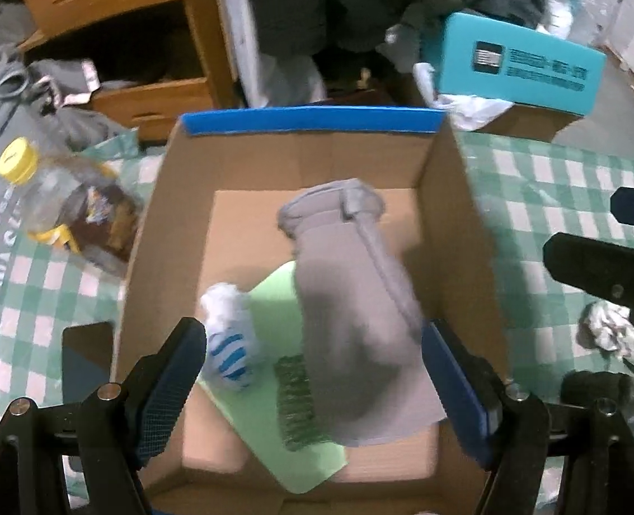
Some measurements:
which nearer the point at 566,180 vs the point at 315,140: The point at 315,140.
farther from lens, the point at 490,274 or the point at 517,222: The point at 517,222.
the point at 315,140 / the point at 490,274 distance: 7.0 inches.
